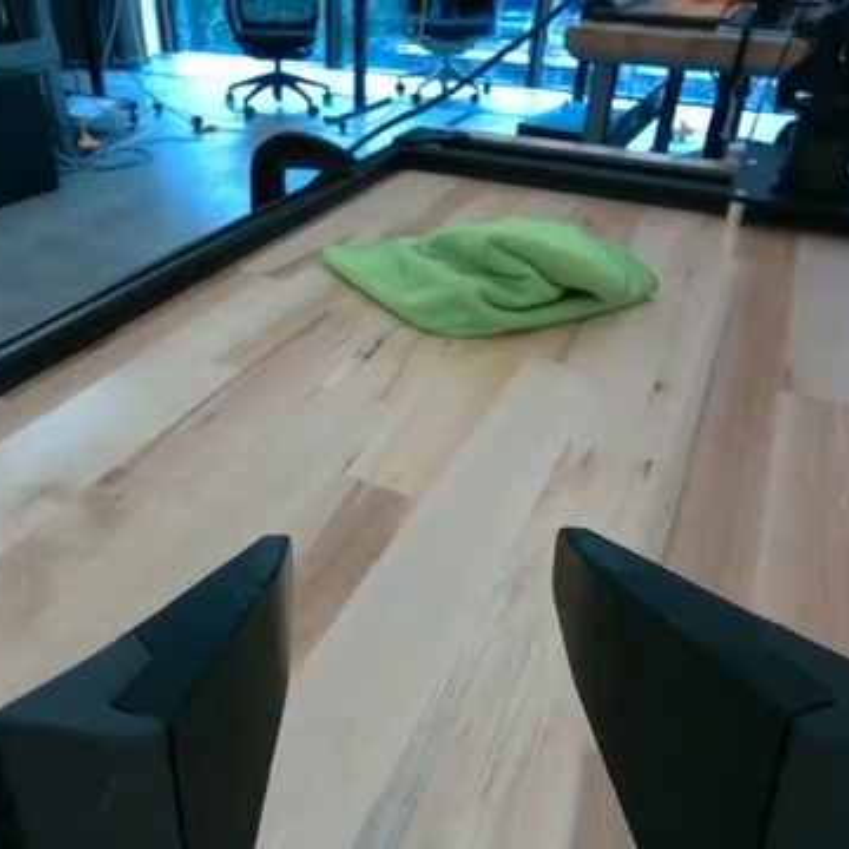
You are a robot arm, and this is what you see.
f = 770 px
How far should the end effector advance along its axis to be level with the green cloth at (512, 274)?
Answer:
The green cloth at (512, 274) is 354 mm ahead.
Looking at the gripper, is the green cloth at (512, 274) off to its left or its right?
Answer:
I'm going with right.
